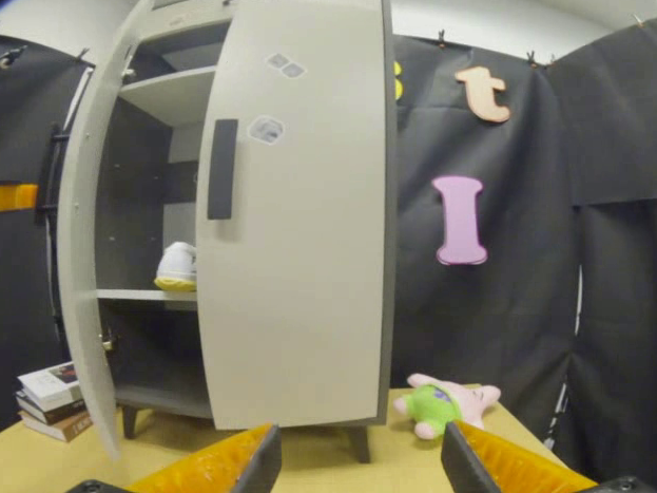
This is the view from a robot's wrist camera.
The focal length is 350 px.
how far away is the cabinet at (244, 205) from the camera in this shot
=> 43.1 cm.
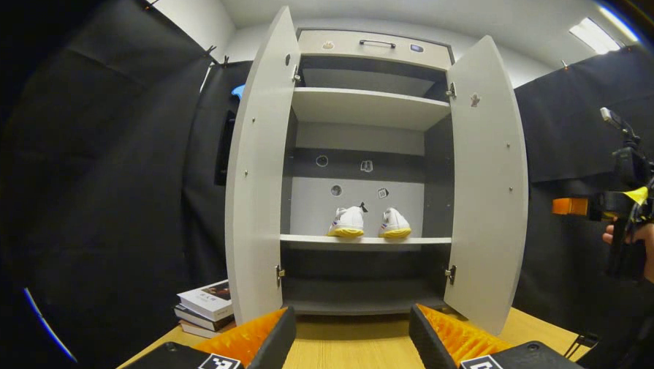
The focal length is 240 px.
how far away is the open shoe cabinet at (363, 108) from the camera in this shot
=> 66.9 cm.
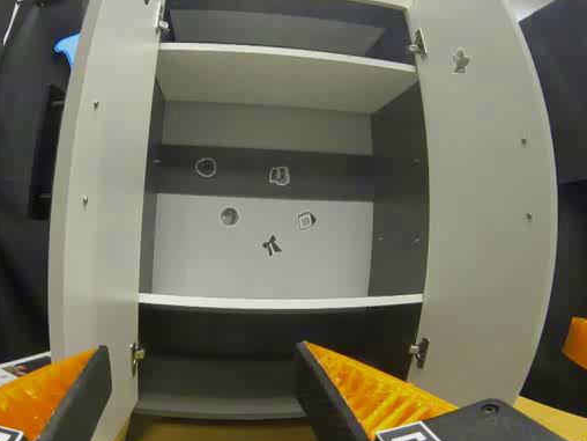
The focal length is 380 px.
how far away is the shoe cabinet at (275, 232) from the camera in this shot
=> 75.9 cm.
